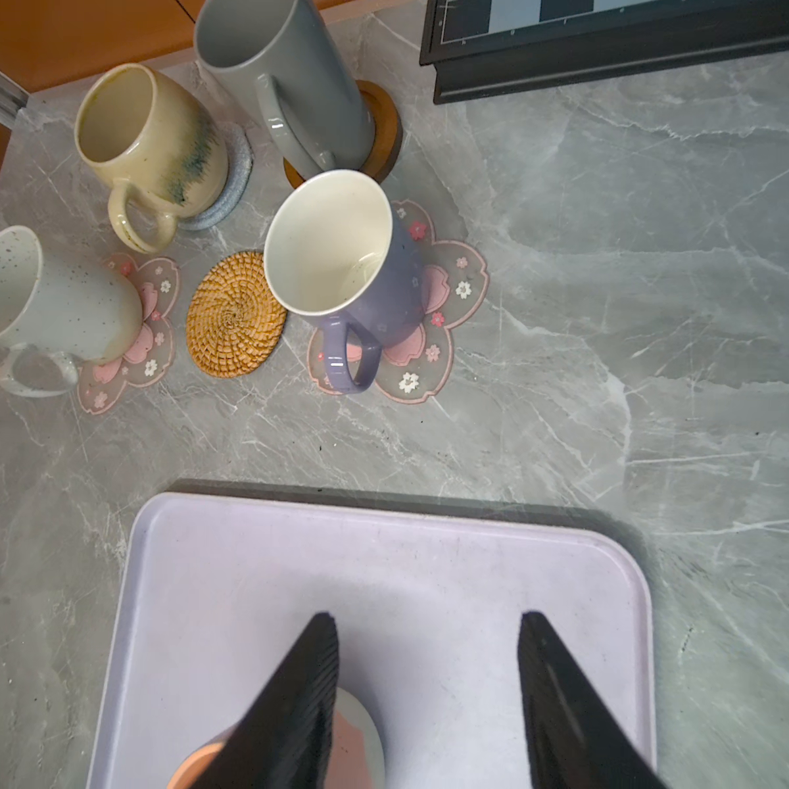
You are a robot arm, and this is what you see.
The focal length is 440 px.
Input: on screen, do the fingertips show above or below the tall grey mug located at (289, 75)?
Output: below
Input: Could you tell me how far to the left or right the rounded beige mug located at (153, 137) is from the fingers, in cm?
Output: 21.2 to the left
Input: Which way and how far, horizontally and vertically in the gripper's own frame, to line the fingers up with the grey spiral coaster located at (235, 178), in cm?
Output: 18.6 to the left and 6.4 up
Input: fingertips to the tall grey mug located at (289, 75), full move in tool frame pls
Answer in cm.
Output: 9.0 to the left, 12.6 up and 26.8 forward
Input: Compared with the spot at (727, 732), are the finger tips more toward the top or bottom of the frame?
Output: top
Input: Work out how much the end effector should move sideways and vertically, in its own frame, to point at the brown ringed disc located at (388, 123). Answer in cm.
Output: 3.7 to the left and 10.5 up
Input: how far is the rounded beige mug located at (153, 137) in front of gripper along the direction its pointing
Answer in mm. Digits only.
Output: 314
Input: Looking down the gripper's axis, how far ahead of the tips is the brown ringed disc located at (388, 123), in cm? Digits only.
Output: 35.4
